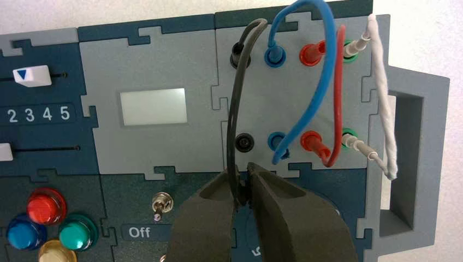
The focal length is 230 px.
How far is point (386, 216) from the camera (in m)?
0.185
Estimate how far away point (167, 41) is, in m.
0.160
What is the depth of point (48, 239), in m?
0.199
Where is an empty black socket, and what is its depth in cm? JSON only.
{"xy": [244, 143], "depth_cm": 16.4}
